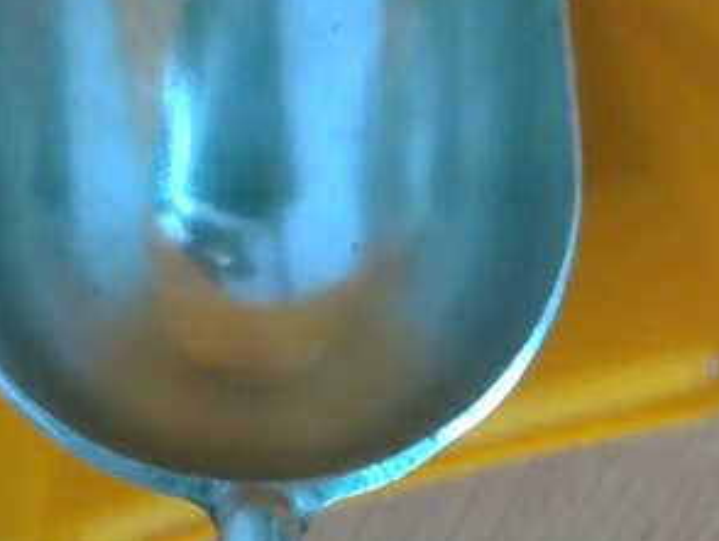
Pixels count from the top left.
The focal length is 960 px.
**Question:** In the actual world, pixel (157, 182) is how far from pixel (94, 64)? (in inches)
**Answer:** Around 0.6 in.

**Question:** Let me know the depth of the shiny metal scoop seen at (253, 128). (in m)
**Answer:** Around 0.108 m.

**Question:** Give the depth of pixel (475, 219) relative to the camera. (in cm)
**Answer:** Around 10.3 cm.

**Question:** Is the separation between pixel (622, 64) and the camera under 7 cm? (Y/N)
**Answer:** N.

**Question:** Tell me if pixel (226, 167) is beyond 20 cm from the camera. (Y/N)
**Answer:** N.

